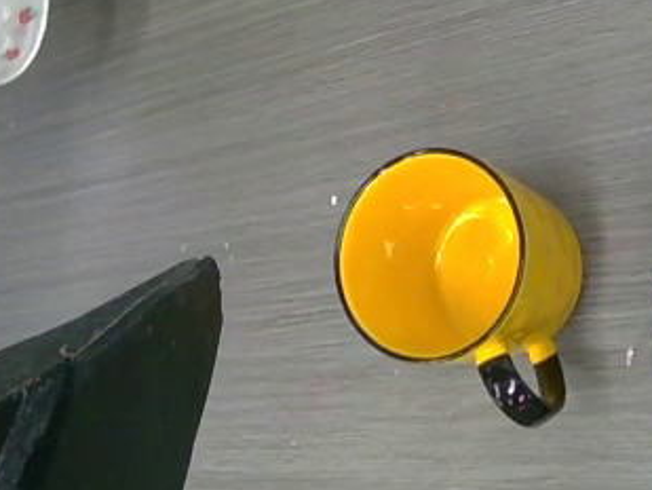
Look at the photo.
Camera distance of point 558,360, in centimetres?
About 36.2 cm
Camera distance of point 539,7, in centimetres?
About 41.0 cm
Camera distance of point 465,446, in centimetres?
About 40.7 cm
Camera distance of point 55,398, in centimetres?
About 9.7 cm
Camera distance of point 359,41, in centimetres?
About 47.4 cm
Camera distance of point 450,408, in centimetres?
About 41.4 cm
